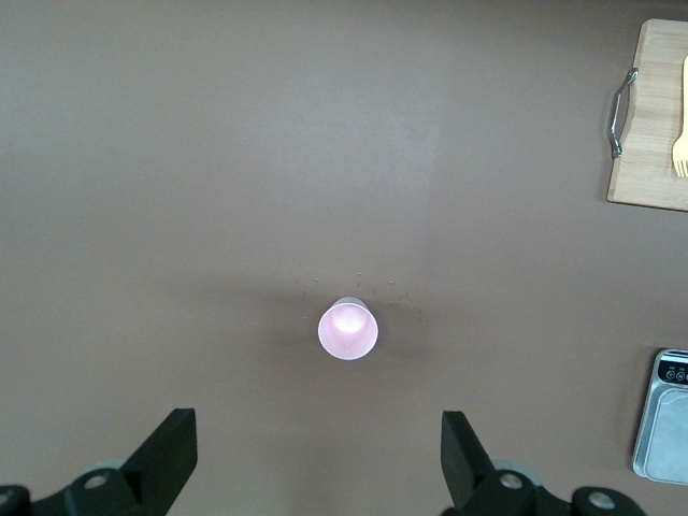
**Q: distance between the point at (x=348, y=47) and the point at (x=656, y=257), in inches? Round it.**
21 inches

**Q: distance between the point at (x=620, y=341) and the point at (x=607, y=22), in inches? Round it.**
18 inches

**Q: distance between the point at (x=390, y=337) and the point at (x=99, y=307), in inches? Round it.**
17 inches

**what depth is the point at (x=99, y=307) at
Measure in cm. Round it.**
63 centimetres

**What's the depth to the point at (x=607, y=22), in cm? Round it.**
56 centimetres

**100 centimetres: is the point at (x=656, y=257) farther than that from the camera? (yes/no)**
no

